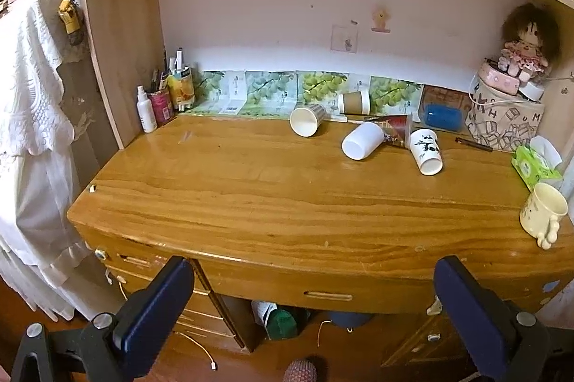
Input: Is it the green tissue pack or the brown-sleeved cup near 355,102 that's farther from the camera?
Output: brown-sleeved cup
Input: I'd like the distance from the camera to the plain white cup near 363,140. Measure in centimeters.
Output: 58.8
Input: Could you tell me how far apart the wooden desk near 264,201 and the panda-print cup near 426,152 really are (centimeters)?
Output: 33.9
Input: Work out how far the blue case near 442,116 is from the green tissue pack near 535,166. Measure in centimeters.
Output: 28.6
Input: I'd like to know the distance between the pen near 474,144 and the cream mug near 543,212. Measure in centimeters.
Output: 31.2
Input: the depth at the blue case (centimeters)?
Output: 70.7
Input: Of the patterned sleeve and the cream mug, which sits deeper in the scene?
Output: patterned sleeve
